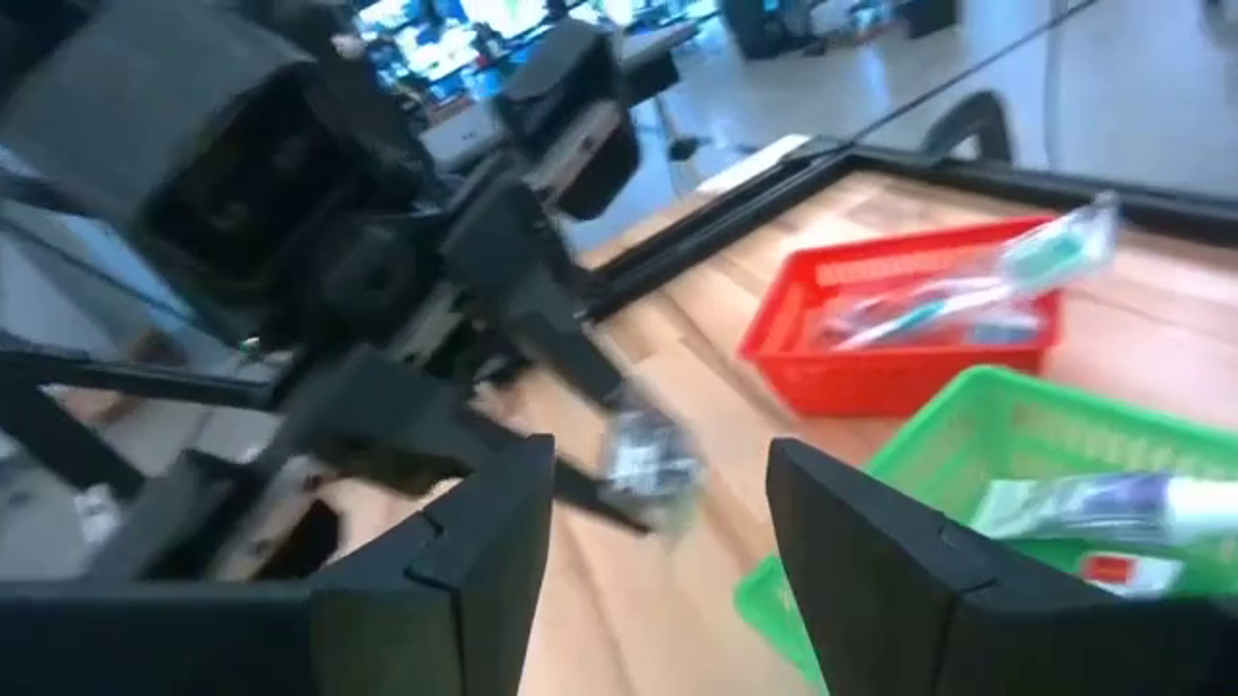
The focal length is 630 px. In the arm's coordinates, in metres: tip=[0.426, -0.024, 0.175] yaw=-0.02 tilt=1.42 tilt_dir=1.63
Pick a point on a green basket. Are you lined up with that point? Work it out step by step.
Green basket: pixel (1008, 426)
Spot straight below the gripper: below the image
Gap right in the image ≈ 0.102 m
Gap up in the image ≈ 0.130 m
Image right, in the arm's axes = (cos(yaw), sin(yaw)) = (cos(-0.02), sin(-0.02)) = (1.000, -0.020)
Image up, in the arm's axes = (-sin(yaw), cos(yaw)) = (0.020, 1.000)
Move = gap right × image right + gap up × image up = 0.102 × (1.000, -0.020) + 0.130 × (0.020, 1.000) = (0.105, 0.128) m
Target = tip + move = (0.426, -0.024) + (0.105, 0.128) = (0.531, 0.104) m
Length of the move = √(0.105² + 0.128²) = 0.166 m
Lined up (within 0.02 m)? 0.166 ≥ 0.02, so no
